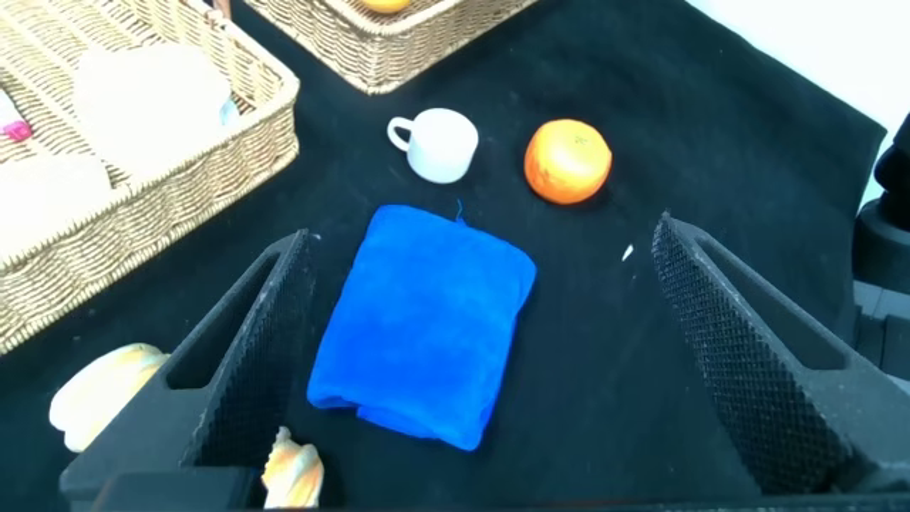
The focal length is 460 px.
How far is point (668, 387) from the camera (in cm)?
34.4
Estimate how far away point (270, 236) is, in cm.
33.5
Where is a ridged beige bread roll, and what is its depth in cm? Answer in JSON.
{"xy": [90, 400], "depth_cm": 23.1}
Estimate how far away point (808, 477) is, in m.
0.073
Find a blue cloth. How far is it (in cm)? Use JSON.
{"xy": [413, 356], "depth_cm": 27.4}
